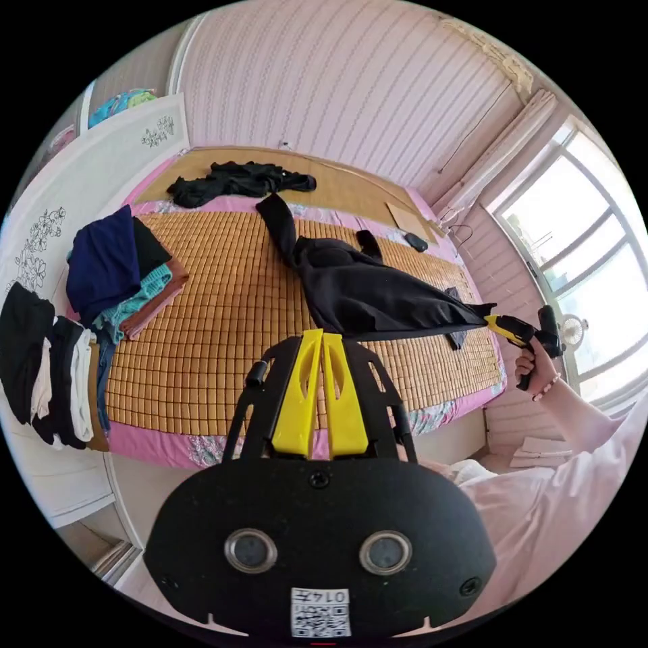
Query: Okay, pixel x=457, y=200 versus pixel x=300, y=230: which one's closer to the camera?
Result: pixel x=300, y=230
Query: With pixel x=212, y=367 as zero, what's the depth of pixel x=370, y=200? In millimetres, please. Just the number.
Result: 726
Query: How far into the scene is pixel x=213, y=281, counting from the camera? In millimetres, please. Just the number.
Result: 623
